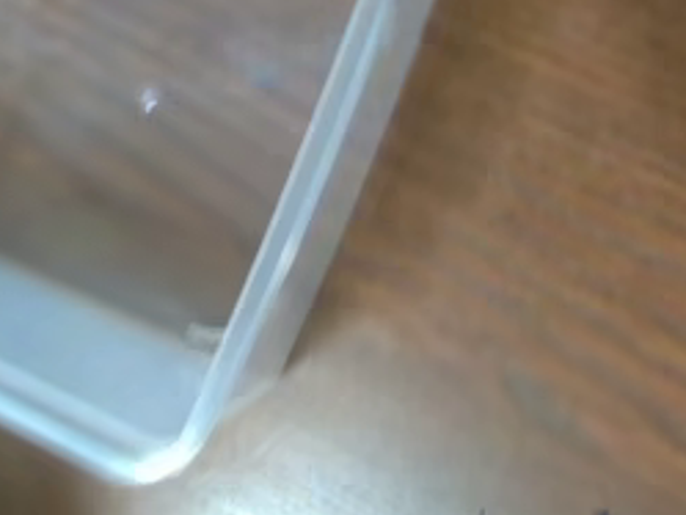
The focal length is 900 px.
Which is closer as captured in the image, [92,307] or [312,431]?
[312,431]

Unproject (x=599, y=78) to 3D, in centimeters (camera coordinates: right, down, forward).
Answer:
(8.2, -5.7, 29.1)

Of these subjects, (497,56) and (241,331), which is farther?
(497,56)

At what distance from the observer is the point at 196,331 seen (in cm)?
32.3

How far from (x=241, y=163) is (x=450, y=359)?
101mm

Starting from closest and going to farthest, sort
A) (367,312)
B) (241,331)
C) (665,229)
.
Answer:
(241,331) → (665,229) → (367,312)

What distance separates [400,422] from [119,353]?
0.10 m

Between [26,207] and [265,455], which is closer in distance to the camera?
[265,455]

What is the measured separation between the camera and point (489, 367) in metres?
0.30

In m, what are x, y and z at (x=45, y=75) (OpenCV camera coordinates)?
(-0.115, -0.070, 0.341)

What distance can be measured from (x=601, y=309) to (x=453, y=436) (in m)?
0.06

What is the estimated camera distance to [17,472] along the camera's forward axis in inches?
13.37

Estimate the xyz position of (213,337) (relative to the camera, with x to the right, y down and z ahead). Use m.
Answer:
(-0.047, 0.029, 0.321)

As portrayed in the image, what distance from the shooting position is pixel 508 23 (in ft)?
0.98

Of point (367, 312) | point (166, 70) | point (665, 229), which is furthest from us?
point (166, 70)

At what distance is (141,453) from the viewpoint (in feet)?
0.73

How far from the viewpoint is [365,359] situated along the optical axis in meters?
0.31

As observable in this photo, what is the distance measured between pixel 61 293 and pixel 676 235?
8.61 inches

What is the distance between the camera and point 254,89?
320 millimetres

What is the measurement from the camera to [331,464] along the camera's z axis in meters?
0.31

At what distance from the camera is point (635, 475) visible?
0.29 m

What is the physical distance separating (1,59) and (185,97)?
0.08 m
